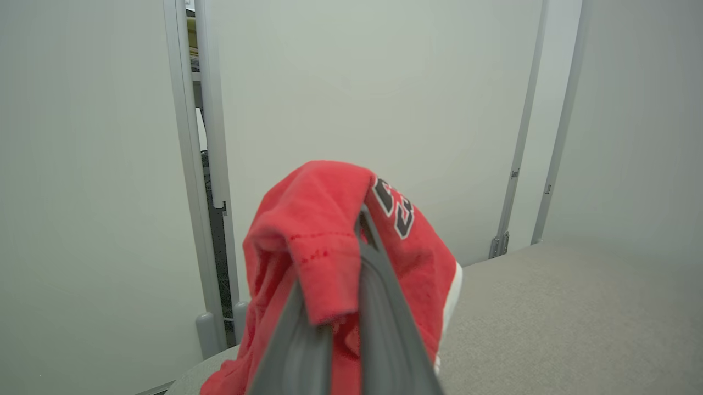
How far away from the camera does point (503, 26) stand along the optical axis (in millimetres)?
740

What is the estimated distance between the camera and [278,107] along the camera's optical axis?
0.545 metres

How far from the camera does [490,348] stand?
0.378m

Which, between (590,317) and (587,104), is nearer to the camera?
(590,317)

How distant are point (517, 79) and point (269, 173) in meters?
0.818

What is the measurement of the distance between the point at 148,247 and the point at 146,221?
54mm

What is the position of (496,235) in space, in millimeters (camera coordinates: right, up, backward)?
(588, -161, -1066)

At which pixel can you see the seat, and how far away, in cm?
[576,318], 43.2 cm

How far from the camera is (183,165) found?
498 mm

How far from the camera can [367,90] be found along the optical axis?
2.039 feet

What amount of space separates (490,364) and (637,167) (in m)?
0.770

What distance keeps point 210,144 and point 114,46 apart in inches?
7.98

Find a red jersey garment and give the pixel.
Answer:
(318, 220)

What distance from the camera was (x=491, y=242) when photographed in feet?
3.504

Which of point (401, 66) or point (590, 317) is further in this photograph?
point (401, 66)

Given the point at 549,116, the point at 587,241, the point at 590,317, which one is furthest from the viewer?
the point at 549,116

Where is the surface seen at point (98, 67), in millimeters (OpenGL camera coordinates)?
(-392, 200, -396)

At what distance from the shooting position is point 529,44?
0.813 meters

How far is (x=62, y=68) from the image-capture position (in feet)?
1.230
